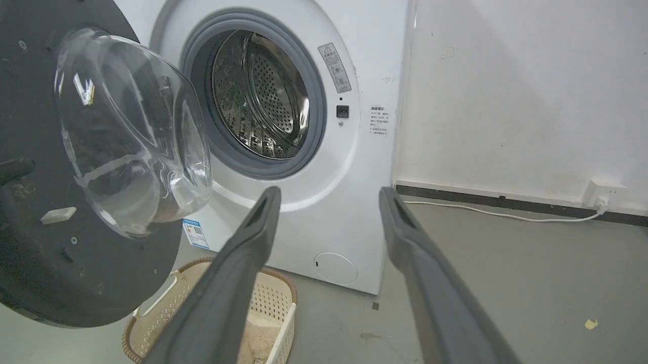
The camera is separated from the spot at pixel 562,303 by 0.599 m.
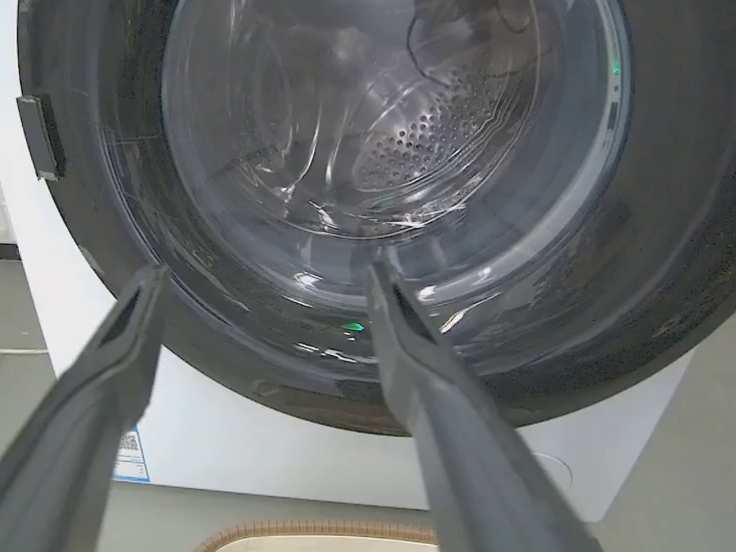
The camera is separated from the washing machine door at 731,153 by 0.331 m.
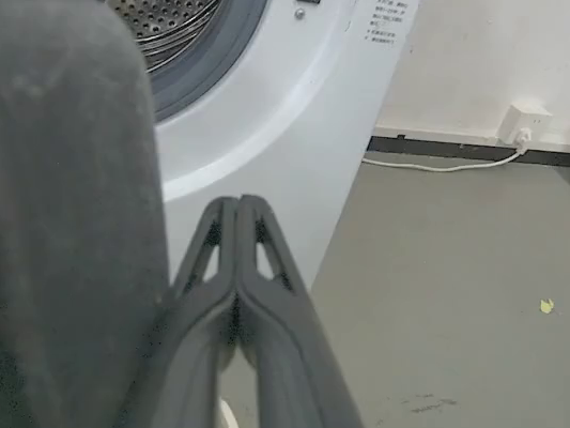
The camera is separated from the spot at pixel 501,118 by 1.256 m.
